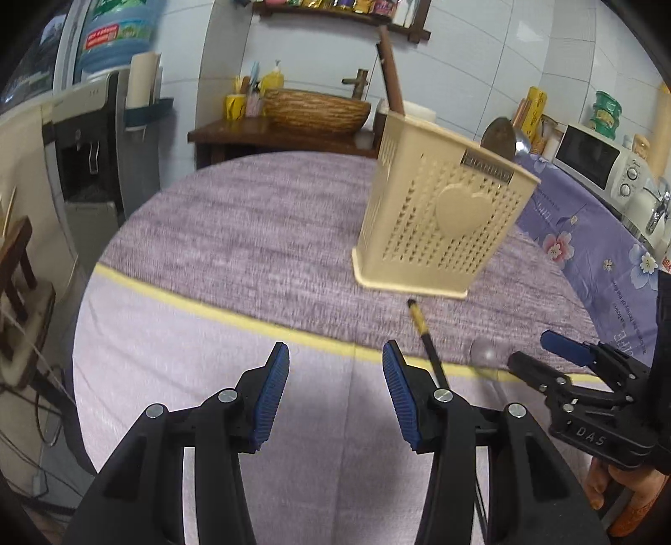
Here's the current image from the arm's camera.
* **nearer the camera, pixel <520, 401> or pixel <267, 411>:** pixel <267, 411>
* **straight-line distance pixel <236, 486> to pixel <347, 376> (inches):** 5.3
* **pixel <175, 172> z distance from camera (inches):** 29.9
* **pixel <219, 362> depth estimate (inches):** 6.2
